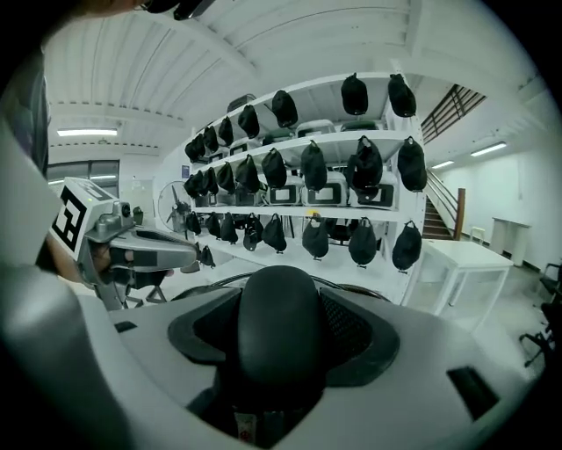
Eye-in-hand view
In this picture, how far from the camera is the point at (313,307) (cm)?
Approx. 9.4 cm
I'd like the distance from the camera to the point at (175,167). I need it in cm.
Approx. 322.4 cm
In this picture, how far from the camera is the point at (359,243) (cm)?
Approx. 59.1 cm
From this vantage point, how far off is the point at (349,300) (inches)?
Approx. 3.0 in
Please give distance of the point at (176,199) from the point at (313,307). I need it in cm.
Approx. 229.8 cm
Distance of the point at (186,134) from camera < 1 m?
No
